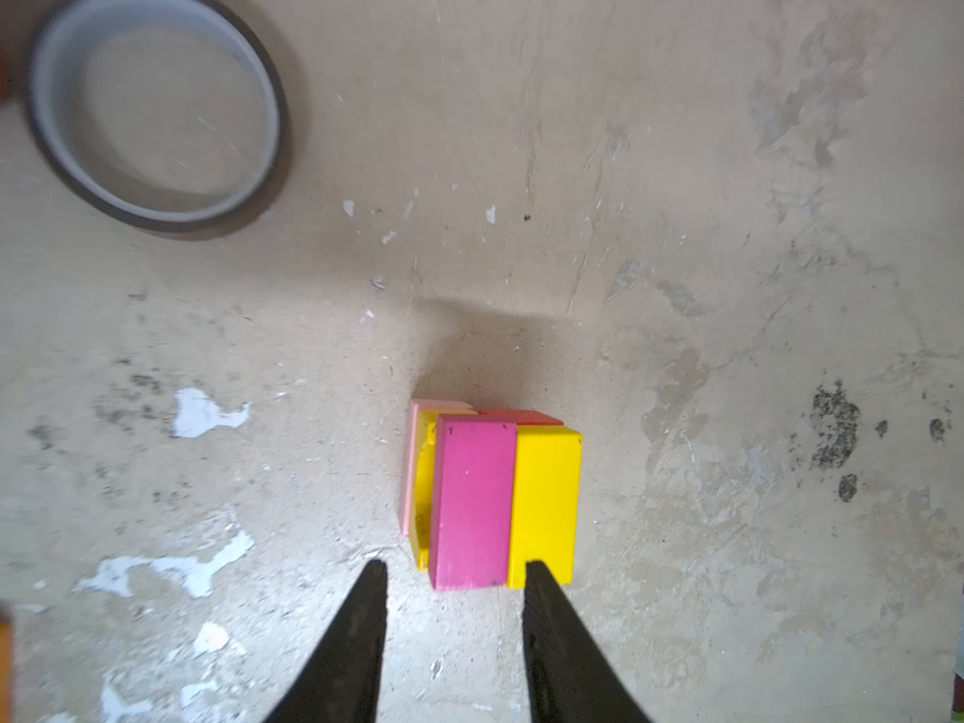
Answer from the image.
> Quick sanity check: is the magenta block at <475, 440> closer than 2 inches to the end effector tips? (yes/no)
No.
